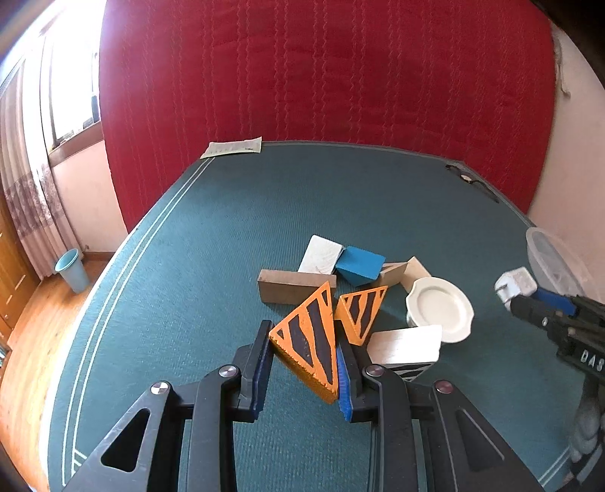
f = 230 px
Prompt: closest to cam between the brown bar at pixel (290, 290) and the triangular wedge at pixel (308, 341)?
Response: the triangular wedge

Prompt: Estimate the camera's range to the white block at pixel (321, 254).
Response: 8.0 inches

Prompt: Is it more than 12 inches from the camera to the pale slab at pixel (407, 344)? (yes/no)
Response: no

Prompt: Give an estimate of the distance between the white block at pixel (321, 254) and the small white plate at pixel (441, 309).
Response: 4.4 inches

Prompt: How much further from the camera does the green table at pixel (188, 246) appear to be than the small white plate at pixel (441, 309)?
Response: 3.0 inches

Prompt: What's the as-the-crow-flies distance from the green table at pixel (188, 246) to pixel (462, 289)?
Response: 11.9 inches

Prompt: Tell me which of pixel (404, 333) and the blue block at pixel (359, 265) sits nearer to the lens.
Response: pixel (404, 333)

